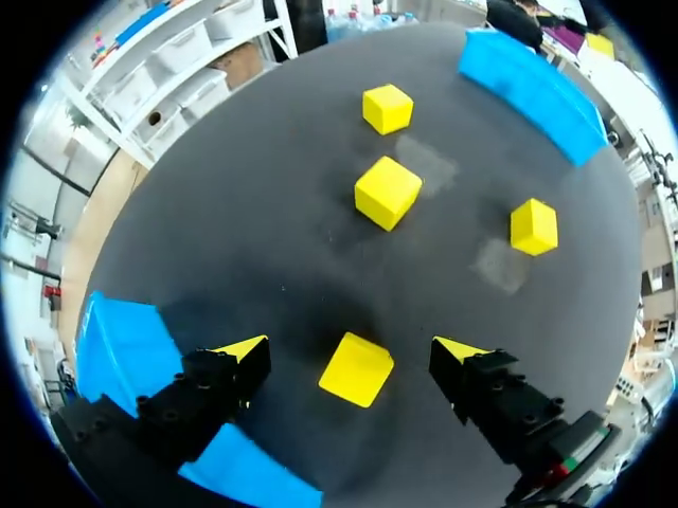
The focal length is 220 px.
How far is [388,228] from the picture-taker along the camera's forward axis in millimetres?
143

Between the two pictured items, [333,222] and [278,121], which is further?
[278,121]

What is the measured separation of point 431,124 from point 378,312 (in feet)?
0.573

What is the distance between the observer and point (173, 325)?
134 millimetres

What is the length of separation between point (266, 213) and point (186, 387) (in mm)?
129

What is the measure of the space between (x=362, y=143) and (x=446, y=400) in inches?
8.09

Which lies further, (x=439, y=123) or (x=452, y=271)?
(x=439, y=123)

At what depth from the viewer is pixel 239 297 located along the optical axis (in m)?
0.140

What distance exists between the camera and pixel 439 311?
134mm

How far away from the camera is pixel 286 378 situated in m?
0.127

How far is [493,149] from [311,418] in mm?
273

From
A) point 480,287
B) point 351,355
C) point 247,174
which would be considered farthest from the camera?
point 247,174

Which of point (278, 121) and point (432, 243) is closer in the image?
point (432, 243)

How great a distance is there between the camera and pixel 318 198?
15.5 centimetres

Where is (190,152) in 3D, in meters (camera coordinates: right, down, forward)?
(-0.172, -0.115, 0.176)

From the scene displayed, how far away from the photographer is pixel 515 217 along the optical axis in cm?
14.1

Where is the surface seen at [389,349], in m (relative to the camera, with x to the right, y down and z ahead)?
(0.025, 0.057, 0.130)

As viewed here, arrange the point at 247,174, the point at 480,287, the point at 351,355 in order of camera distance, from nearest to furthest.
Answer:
the point at 351,355
the point at 480,287
the point at 247,174

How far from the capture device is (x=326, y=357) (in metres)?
0.131

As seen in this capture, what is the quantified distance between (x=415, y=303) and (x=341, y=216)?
7.6 centimetres

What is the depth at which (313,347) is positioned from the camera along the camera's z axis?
132 millimetres

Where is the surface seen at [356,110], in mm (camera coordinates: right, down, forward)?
(7, -140, 177)

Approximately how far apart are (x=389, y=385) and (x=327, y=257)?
93 mm
